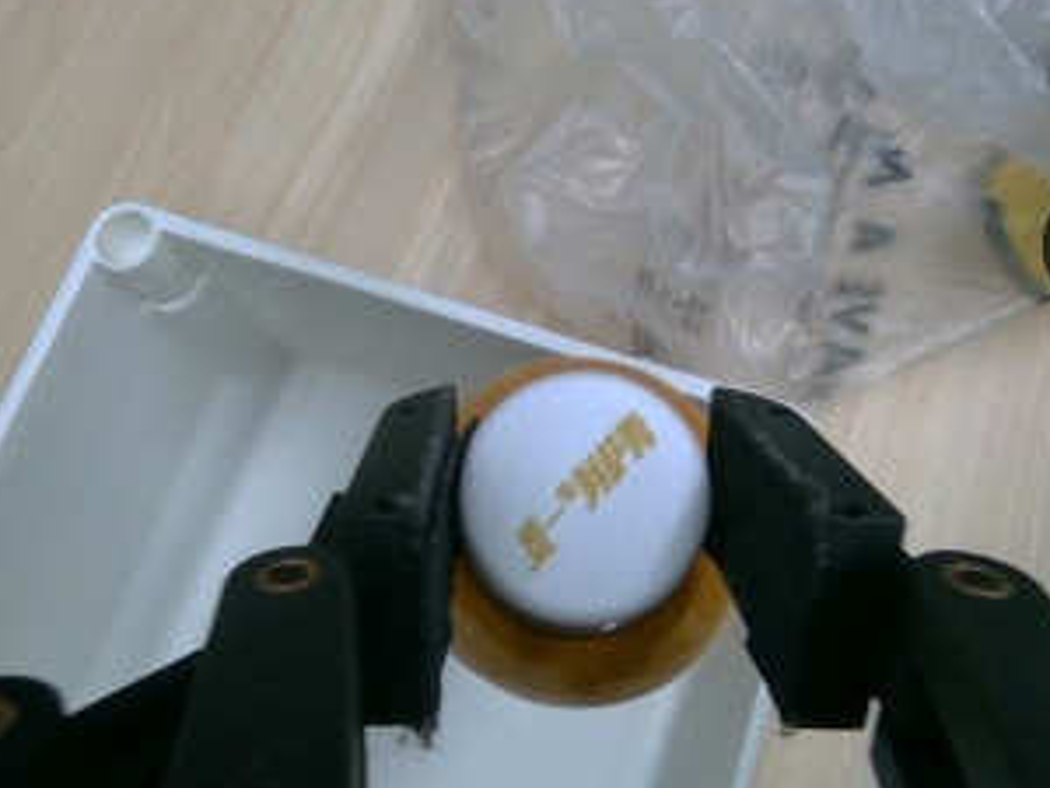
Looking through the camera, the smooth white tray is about 10.0 in away.
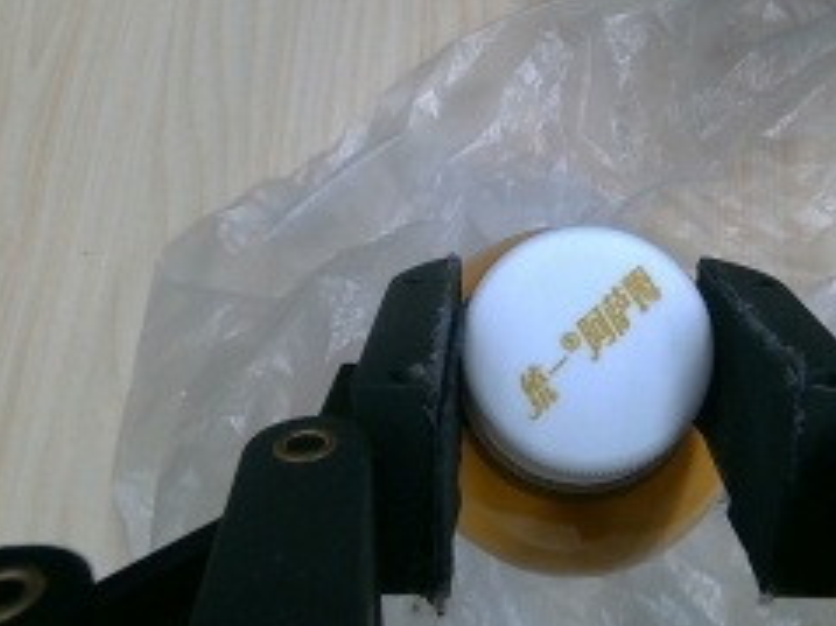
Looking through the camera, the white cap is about 3.6 in away.
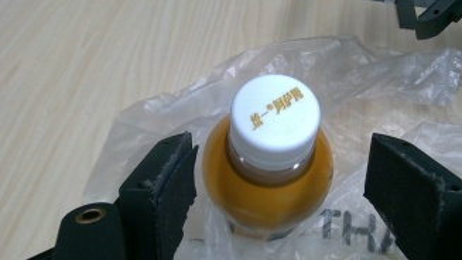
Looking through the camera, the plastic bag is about 10.8 in away.
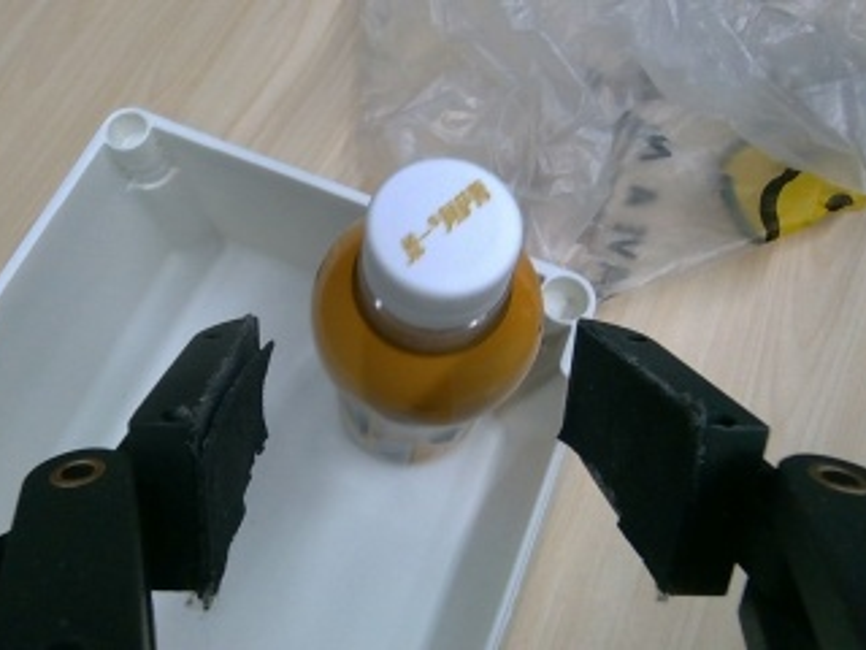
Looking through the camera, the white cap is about 4.2 in away.
